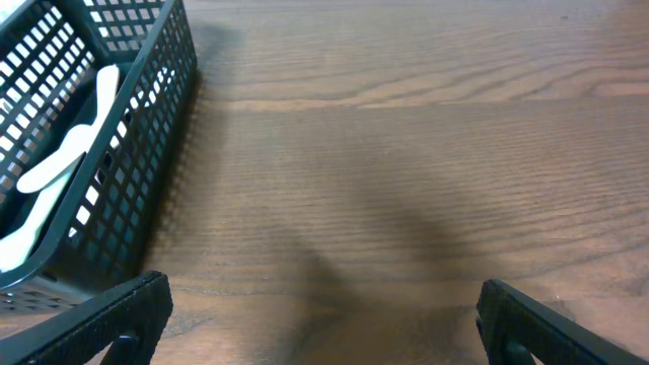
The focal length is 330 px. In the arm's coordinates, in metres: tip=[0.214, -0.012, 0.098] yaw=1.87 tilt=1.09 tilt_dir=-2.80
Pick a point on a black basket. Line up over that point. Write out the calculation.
Black basket: at (66, 37)
Where the gripper would land: below the image
Gap right in the image: about -0.250 m
Gap up in the image: about 0.265 m
Image right, in the arm's axes = (cos(yaw), sin(yaw)) = (cos(1.87), sin(1.87)) = (-0.295, 0.956)
Image up, in the arm's axes = (-sin(yaw), cos(yaw)) = (-0.956, -0.295)
Move = gap right * image right + gap up * image up = -0.250 * (-0.295, 0.956) + 0.265 * (-0.956, -0.295) = (-0.180, -0.317) m
Goal = tip + move = (0.214, -0.012) + (-0.180, -0.317) = (0.034, -0.329) m
Distance to move = sqrt((-0.180)^2 + (-0.317)^2) = 0.365 m
Lined up before moving (within 0.02 m)? 0.365 >= 0.02, so no
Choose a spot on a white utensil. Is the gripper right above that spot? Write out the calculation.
White utensil: at (44, 172)
Where the gripper would land: below the image
Gap right in the image: about -0.224 m
Gap up in the image: about 0.128 m
Image right, in the arm's axes = (cos(yaw), sin(yaw)) = (cos(1.87), sin(1.87)) = (-0.295, 0.956)
Image up, in the arm's axes = (-sin(yaw), cos(yaw)) = (-0.956, -0.295)
Move = gap right * image right + gap up * image up = -0.224 * (-0.295, 0.956) + 0.128 * (-0.956, -0.295) = (-0.056, -0.252) m
Goal = tip + move = (0.214, -0.012) + (-0.056, -0.252) = (0.158, -0.264) m
Distance to move = sqrt((-0.056)^2 + (-0.252)^2) = 0.258 m
Lined up (within 0.02 m)? 0.258 >= 0.02, so no
